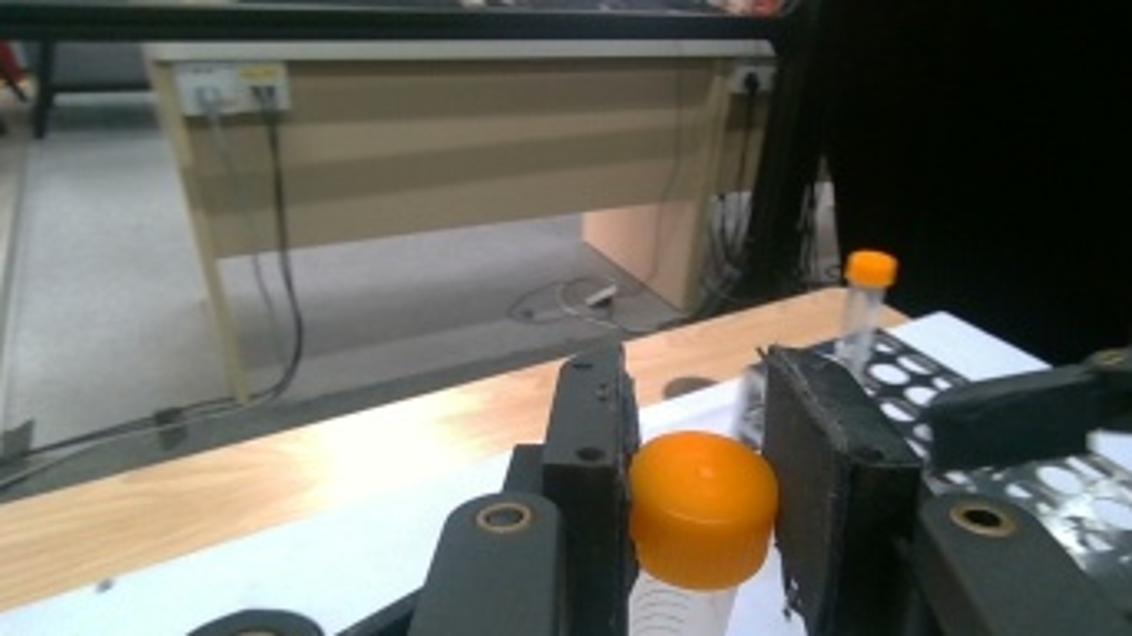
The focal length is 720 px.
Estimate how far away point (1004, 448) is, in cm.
18.5
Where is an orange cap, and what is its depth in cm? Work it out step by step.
Position in the image: (703, 478)
Edges: (703, 432), (703, 587)
Apparent span = 587 - 432 = 155 px
True span ~ 2.0 cm
Distance from the camera = focal length * true span / apparent span = 720 * 2.0 / 155 = 9.3 cm
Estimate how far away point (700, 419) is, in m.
0.44
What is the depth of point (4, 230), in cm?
218.3
